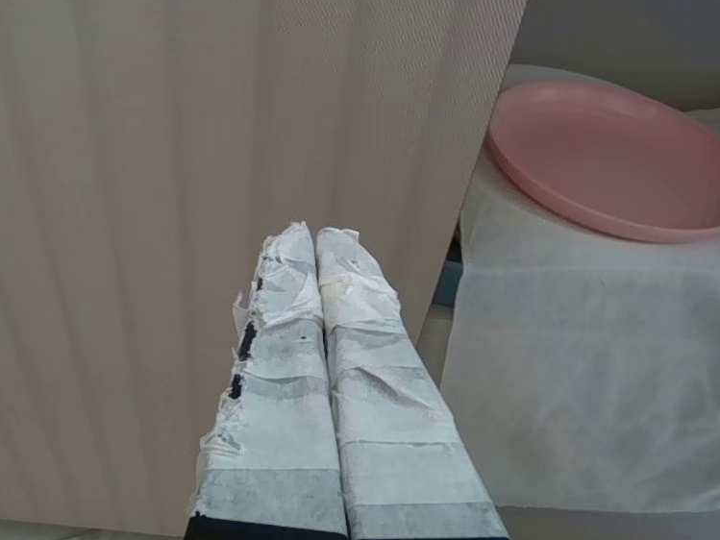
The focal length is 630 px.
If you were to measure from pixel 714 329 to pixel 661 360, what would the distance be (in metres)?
0.042

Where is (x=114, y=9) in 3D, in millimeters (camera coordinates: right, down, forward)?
(-118, -127, 291)

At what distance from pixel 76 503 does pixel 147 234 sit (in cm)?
38.1

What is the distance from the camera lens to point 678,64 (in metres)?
0.725

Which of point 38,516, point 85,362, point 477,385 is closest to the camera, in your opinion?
point 85,362

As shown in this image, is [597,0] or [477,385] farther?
[597,0]

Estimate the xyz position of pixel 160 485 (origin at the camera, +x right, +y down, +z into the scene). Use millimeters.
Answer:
(-194, 210, 583)

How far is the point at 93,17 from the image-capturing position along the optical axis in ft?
0.960

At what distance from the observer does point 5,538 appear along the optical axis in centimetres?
67.4

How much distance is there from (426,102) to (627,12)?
0.451m

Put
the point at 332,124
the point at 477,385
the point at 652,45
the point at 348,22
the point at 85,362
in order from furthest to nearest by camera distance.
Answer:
the point at 652,45 → the point at 477,385 → the point at 85,362 → the point at 332,124 → the point at 348,22

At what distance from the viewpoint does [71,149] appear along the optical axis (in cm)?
33.9

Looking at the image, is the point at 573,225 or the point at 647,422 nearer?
the point at 573,225

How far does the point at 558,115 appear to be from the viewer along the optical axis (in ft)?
1.914

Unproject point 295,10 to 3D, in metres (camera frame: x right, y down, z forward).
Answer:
(-0.031, -0.124, 0.299)

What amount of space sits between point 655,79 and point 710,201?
268mm

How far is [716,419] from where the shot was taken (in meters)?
0.550

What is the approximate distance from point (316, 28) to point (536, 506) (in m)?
0.521

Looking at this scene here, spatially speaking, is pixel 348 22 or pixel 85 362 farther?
pixel 85 362

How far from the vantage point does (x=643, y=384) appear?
0.525m

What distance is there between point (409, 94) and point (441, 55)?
2.5 cm

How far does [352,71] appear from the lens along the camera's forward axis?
32.2 centimetres

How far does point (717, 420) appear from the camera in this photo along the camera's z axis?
55.0cm
